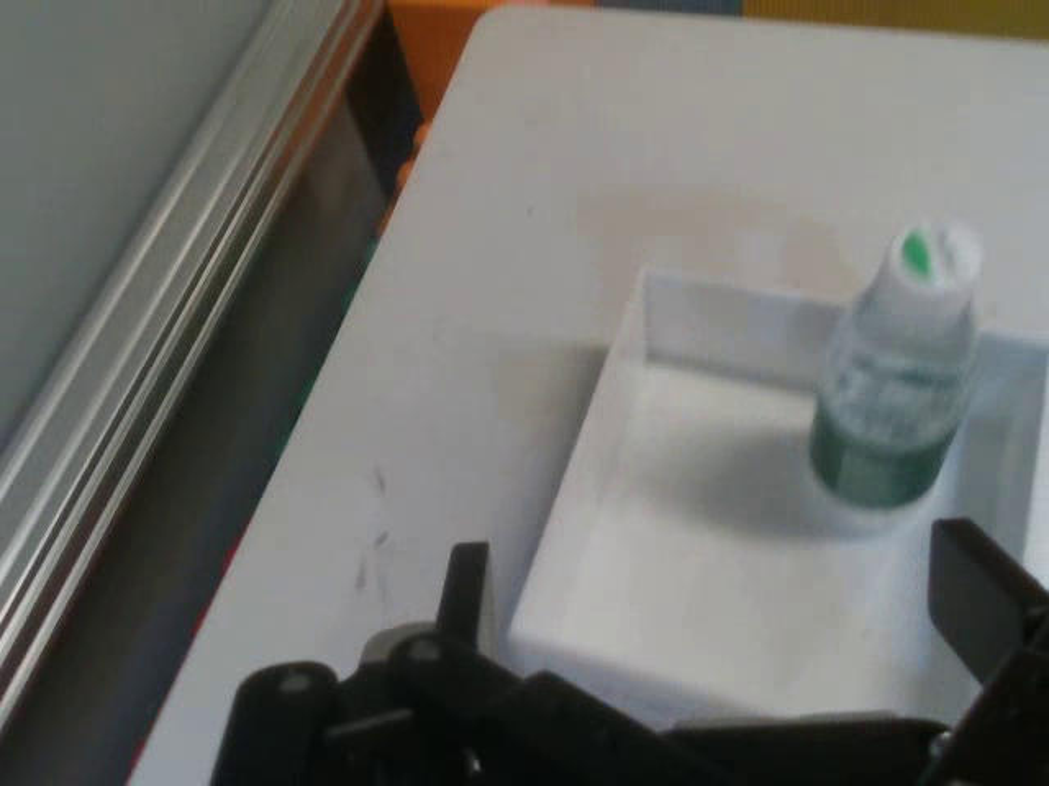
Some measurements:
- greater camera distance (the white box, the bottle): the white box
- the bottle physical width: 5.5 cm
